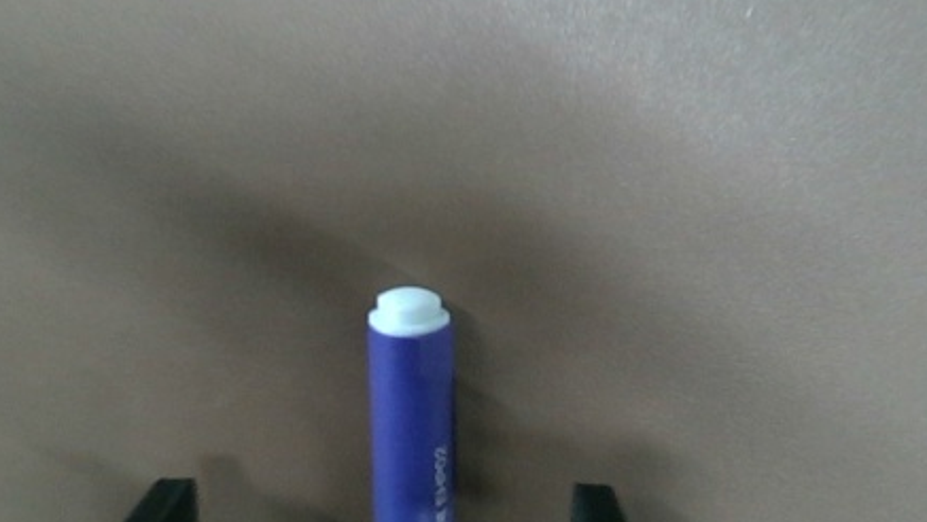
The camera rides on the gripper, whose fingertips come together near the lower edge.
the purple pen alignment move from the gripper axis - right by 0.6 cm / up by 0.9 cm
